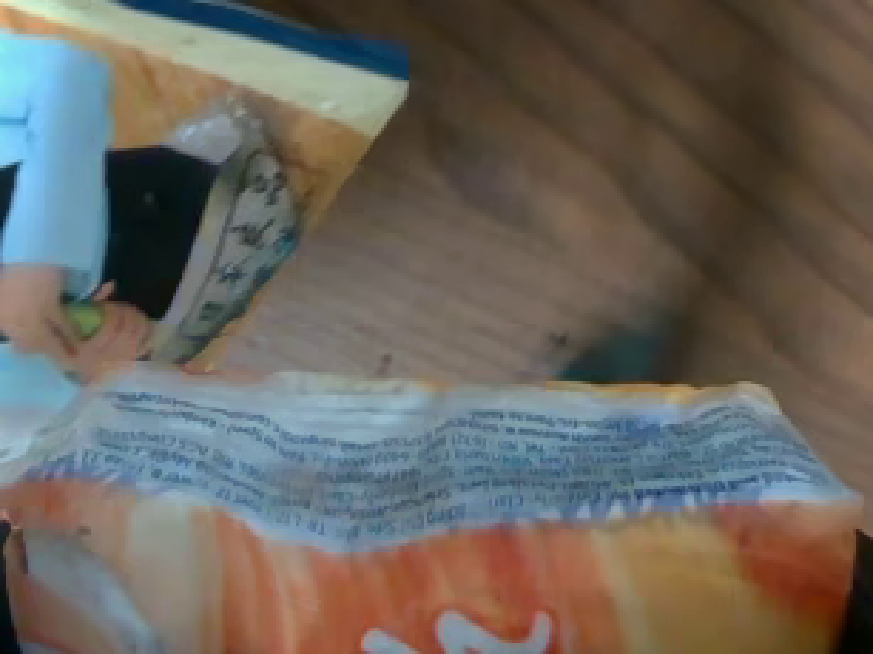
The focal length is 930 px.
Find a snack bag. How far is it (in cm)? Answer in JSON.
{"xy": [305, 541], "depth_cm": 6.3}
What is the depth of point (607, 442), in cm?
7.1
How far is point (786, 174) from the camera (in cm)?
20.1
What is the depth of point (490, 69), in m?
0.178
